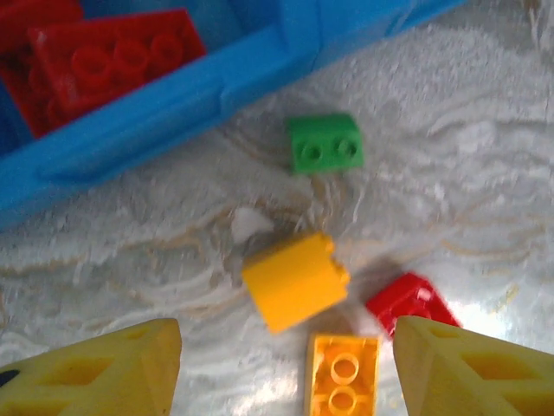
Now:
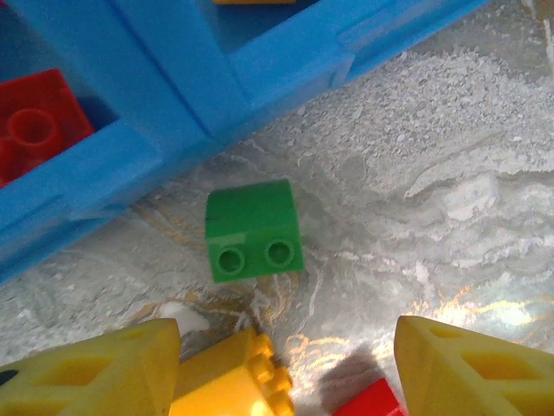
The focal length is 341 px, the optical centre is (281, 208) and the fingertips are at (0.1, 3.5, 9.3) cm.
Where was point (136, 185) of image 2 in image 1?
[266, 78]
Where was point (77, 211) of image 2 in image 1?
[225, 93]
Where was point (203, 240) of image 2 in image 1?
[274, 157]
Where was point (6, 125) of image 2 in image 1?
[149, 46]
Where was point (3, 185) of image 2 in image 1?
[147, 82]
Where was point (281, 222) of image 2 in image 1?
[349, 129]
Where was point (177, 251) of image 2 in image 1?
[252, 165]
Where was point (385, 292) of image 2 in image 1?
[411, 206]
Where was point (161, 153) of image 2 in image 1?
[293, 53]
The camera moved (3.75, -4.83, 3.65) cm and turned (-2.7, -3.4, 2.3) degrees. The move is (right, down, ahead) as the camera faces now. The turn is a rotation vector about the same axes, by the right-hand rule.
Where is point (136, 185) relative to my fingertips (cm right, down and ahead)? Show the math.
Same point in image 1: (266, 78)
Lens distortion: small
Without the rotation = (266, 78) rotated by (2.7, 3.4, -2.3) degrees = (281, 60)
Shift in x = 281 - 136 = 145 px
Pixels from centre = 281 - 281 = 0 px
Depth = (focal length * move right - pixels from centre * move ahead) / shift = (341 * 3.75 - 0 * 3.65) / 145 = (1278.75 - 0) / 145 = 1278.75 / 145 = 8.8 cm
Right of the camera = (x - centre x) * depth / focal length = (136 - 281) * 8.8 / 341 = -3.7 cm
Down from the camera = (y - centre y) * depth / focal length = (185 - 208) * 8.8 / 341 = -0.6 cm
Offset = (right, down, depth) - fingertips = (-3.7, -0.6, 8.8) - (0.1, 3.5, 9.3) = (-3.8, -4.1, -0.5) cm
Between the fingers? no
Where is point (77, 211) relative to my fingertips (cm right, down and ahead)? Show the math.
Same point in image 1: (225, 93)
Lens distortion: small
Without the rotation = (225, 93) rotated by (2.7, 3.4, -2.3) degrees = (240, 78)
Shift in x = 240 - 77 = 163 px
Pixels from centre = 240 - 281 = -41 px
Depth = (focal length * move right - pixels from centre * move ahead) / shift = (341 * 3.75 - (-41) * 3.65) / 163 = (1278.75 - (-149.65)) / 163 = 1428.4 / 163 = 8.8 cm
Right of the camera = (x - centre x) * depth / focal length = (77 - 281) * 8.8 / 341 = -5.3 cm
Down from the camera = (y - centre y) * depth / focal length = (211 - 208) * 8.8 / 341 = 0.1 cm
Offset = (right, down, depth) - fingertips = (-5.3, 0.1, 8.8) - (0.1, 3.5, 9.3) = (-5.4, -3.4, -0.5) cm
Between the fingers? no
